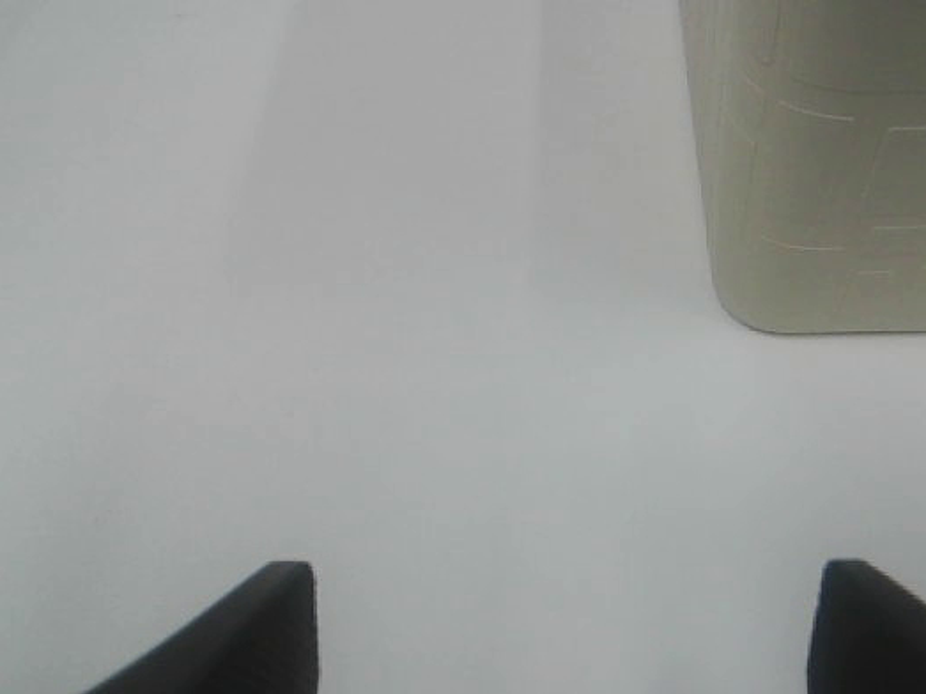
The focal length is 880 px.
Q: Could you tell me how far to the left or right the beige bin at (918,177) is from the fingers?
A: Just about 13.1 centimeters to the right.
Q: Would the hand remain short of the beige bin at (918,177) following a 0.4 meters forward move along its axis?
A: no
